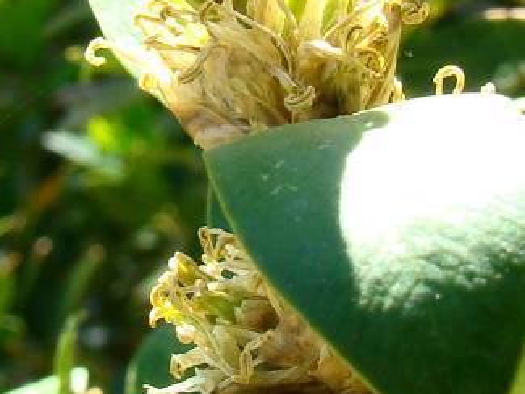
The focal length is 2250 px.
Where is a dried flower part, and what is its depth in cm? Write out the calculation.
Pixel: (278, 41)
Edges: (142, 79), (424, 5)
Size in pixels = √((424 − 142)² + (79 − 5)²) = 292 px
Actual size ≈ 1.2 cm
Distance = focal length × actual size / size in pixels = 2250 × 1.2 / 292 = 9.2 cm
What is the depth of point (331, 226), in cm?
7.8
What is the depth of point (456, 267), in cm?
7.7
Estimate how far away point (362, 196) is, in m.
0.079
